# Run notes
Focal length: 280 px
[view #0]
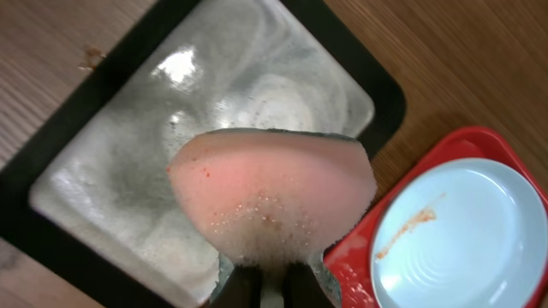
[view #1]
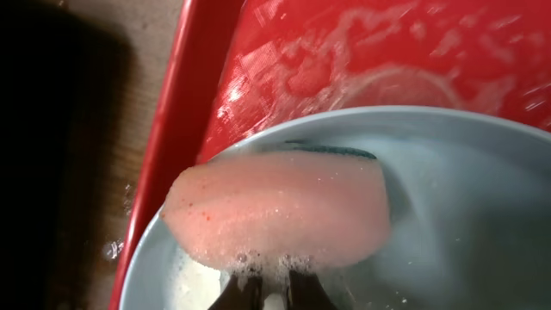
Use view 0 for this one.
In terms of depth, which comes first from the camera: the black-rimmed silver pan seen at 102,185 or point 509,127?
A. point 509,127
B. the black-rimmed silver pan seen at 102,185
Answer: B. the black-rimmed silver pan seen at 102,185
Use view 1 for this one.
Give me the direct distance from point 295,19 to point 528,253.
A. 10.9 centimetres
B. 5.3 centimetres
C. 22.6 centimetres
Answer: A. 10.9 centimetres
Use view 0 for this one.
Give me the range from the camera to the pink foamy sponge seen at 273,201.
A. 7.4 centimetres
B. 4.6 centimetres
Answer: A. 7.4 centimetres
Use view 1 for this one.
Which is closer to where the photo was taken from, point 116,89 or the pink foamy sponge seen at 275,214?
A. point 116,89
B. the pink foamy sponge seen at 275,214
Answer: B. the pink foamy sponge seen at 275,214
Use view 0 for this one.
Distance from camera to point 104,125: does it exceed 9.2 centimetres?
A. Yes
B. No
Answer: A. Yes
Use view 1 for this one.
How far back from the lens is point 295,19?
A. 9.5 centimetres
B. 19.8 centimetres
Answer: A. 9.5 centimetres
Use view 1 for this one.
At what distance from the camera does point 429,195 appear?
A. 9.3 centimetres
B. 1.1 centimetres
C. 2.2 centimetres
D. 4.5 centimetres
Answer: A. 9.3 centimetres
